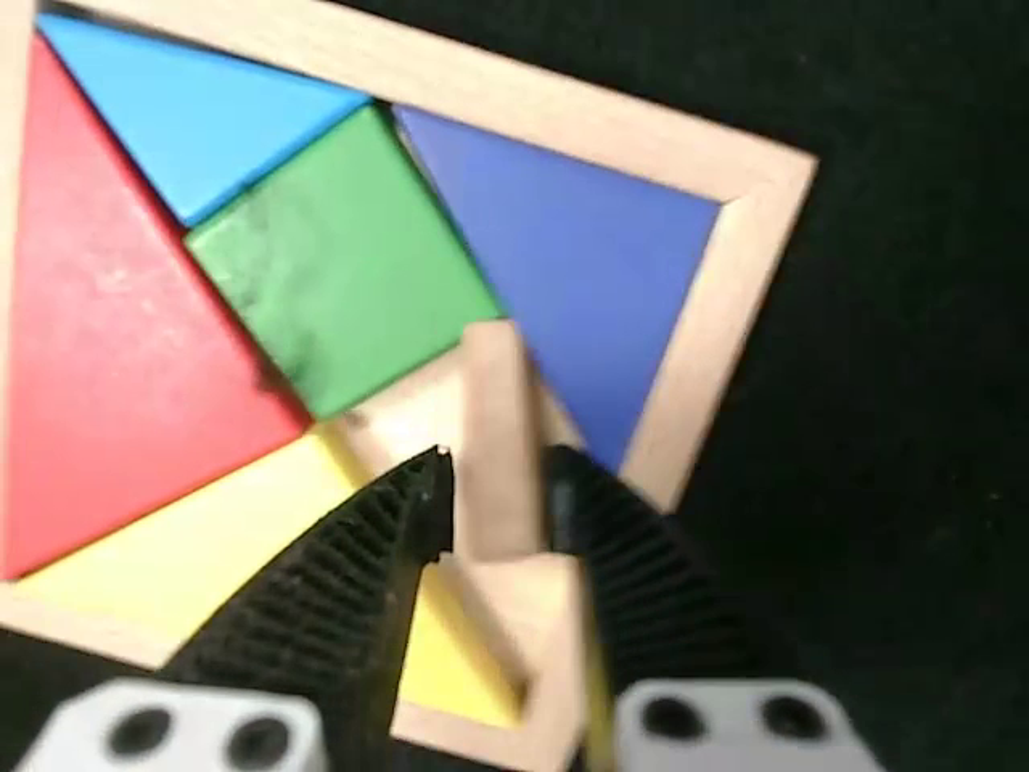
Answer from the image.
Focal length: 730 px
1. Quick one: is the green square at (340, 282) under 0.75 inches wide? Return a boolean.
false
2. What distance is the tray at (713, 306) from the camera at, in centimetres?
12 centimetres.
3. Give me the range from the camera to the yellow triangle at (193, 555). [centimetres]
Around 14 centimetres.
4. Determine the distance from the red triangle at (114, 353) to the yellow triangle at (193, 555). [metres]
Just about 0.04 metres.
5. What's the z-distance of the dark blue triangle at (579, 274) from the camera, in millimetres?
About 115 millimetres.
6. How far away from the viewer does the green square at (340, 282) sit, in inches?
Approximately 5 inches.
